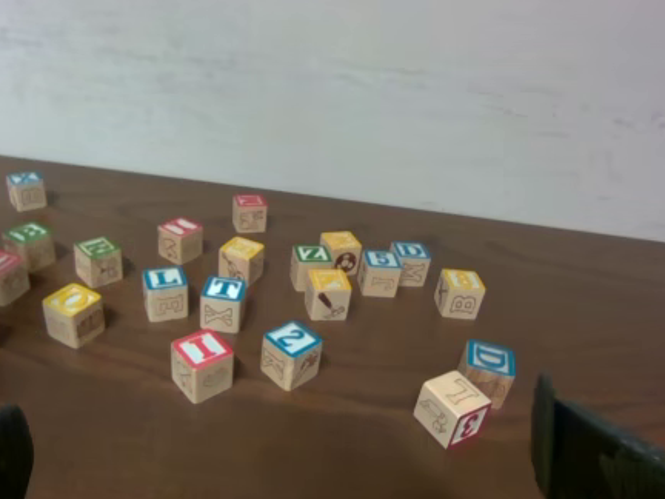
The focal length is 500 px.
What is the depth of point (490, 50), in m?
0.52
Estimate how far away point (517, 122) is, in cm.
55.1
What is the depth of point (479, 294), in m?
0.41
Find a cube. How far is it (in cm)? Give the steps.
Pixel: (454, 404)
Edge pixels: (425, 382), (476, 433)
Span in pixels = sqrt((476 - 425)^2 + (433 - 382)^2) = 72 px
Actual span: about 4.5 cm
Distance = focal length * actual span / span in pixels = 500 * 4.5 / 72 = 31.2 cm
